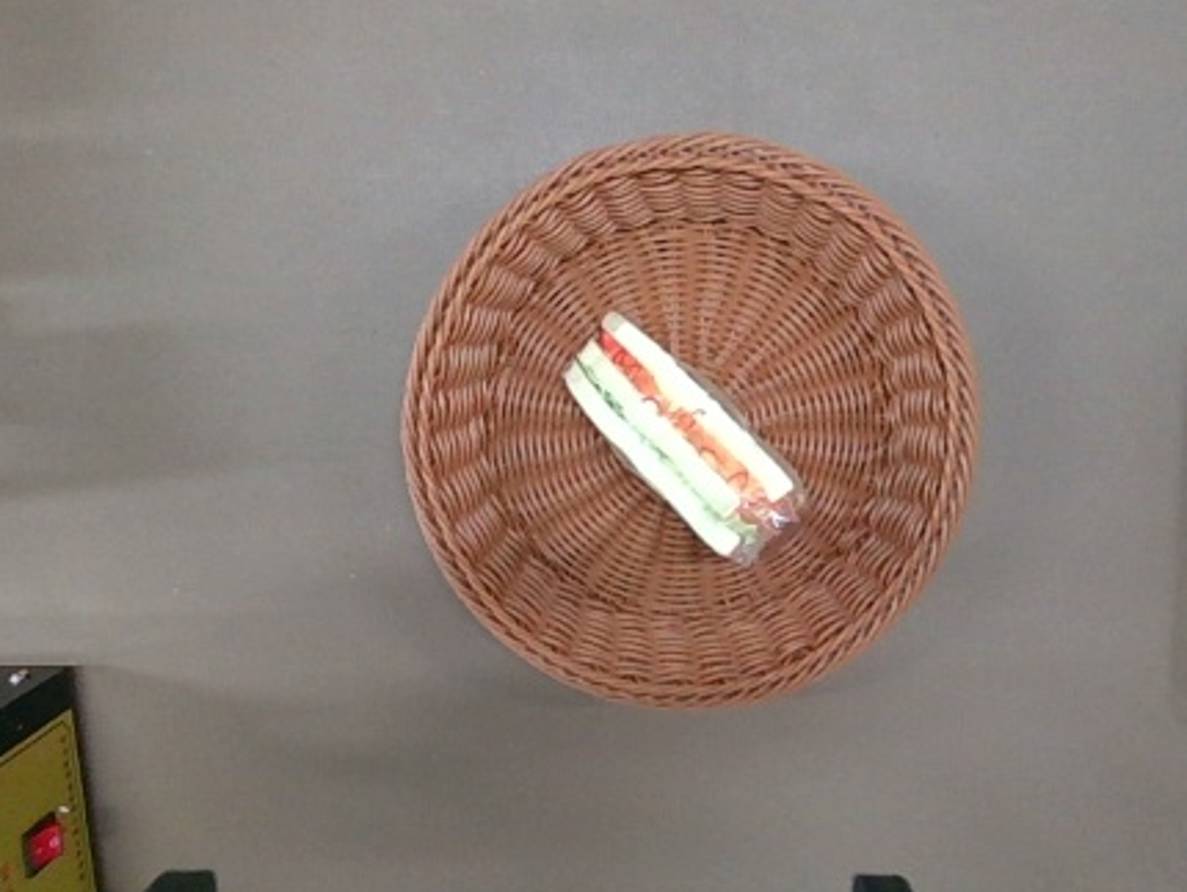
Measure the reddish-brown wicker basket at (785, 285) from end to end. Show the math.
Actual span ≈ 29.0 cm
Endpoints: (404, 421), (975, 421)
Apparent span = 975 − 404 = 571 px
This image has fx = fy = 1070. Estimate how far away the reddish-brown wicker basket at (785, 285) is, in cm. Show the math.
Depth = focal length × actual span ÷ apparent span = 1070 × 29.0 ÷ 571 = 54.3 cm
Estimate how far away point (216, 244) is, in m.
0.583
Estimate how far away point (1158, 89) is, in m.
0.562
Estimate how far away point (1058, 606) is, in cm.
62.0
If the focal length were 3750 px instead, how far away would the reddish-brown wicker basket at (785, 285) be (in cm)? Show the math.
Depth = focal length × actual span ÷ apparent span = 3750 × 29.0 ÷ 571 = 190.5 cm
